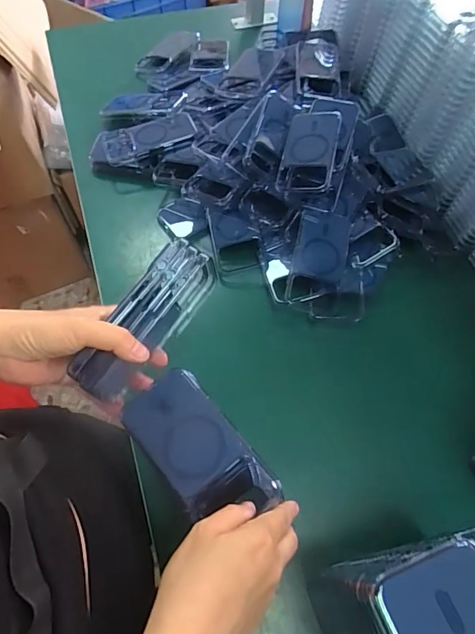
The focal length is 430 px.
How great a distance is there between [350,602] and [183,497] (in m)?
0.241

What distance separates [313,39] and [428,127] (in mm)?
316

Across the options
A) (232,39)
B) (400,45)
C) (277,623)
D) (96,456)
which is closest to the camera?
(96,456)

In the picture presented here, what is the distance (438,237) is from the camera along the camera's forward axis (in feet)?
2.085

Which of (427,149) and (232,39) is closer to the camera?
(427,149)

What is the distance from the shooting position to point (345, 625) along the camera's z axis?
0.438 meters

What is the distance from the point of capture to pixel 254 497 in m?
0.358

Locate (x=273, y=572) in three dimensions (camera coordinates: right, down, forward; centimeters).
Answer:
(2.5, 18.0, 30.1)

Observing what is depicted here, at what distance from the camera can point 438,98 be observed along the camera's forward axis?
0.659 m

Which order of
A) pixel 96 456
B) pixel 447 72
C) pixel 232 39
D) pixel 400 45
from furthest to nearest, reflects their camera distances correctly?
pixel 232 39 > pixel 400 45 > pixel 447 72 > pixel 96 456

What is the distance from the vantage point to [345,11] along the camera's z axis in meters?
0.863

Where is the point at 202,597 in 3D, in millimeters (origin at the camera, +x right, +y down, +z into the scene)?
(-22, 175, 267)

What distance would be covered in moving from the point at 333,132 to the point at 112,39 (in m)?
0.635

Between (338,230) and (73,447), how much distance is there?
0.444m

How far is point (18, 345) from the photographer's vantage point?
31.7 cm

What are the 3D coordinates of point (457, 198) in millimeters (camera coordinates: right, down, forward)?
(342, -183, 664)

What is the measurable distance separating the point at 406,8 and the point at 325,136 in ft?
0.961

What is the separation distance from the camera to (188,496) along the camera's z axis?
13.96 inches

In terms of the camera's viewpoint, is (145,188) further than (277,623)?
Yes

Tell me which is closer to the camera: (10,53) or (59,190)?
(10,53)

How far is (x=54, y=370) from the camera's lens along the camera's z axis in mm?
362

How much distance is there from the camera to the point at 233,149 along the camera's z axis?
2.070 feet

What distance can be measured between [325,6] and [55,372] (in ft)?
3.068
